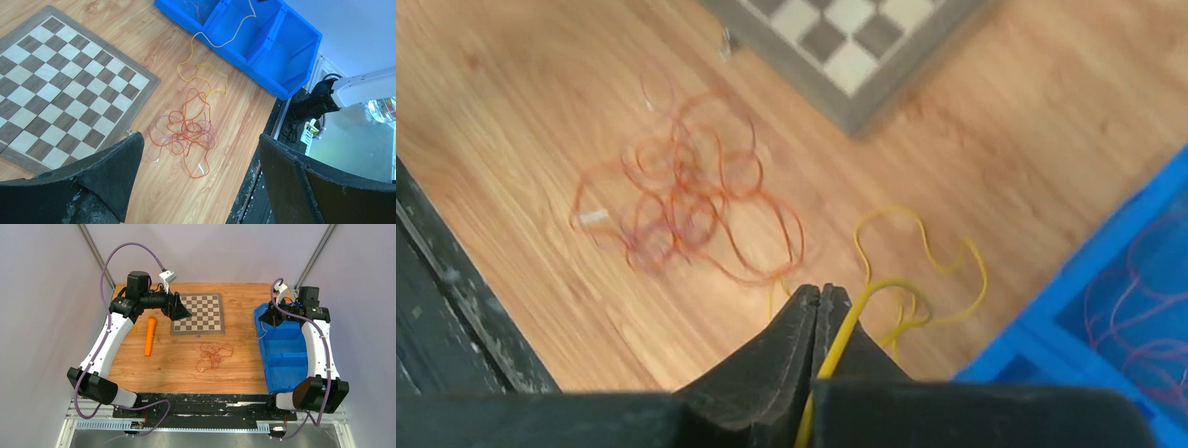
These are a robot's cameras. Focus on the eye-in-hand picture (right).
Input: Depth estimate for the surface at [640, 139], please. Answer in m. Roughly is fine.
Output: About 0.47 metres
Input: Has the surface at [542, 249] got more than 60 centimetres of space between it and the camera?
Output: Nope
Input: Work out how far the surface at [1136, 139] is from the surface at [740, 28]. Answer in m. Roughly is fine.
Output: About 0.31 metres
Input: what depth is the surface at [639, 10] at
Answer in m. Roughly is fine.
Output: About 0.50 metres
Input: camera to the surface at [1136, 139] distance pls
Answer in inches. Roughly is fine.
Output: About 14 inches
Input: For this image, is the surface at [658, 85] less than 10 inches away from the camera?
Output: Nope
